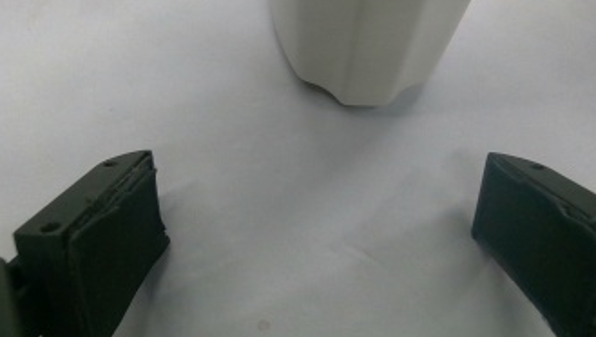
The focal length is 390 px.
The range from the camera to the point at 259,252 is 10 cm.
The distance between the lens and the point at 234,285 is 10 cm.
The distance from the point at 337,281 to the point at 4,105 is 11 cm.
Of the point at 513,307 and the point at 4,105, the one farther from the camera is the point at 4,105.
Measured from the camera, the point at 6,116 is 12 cm away.
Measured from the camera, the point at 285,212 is 11 cm away.
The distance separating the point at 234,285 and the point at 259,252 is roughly 1 cm.
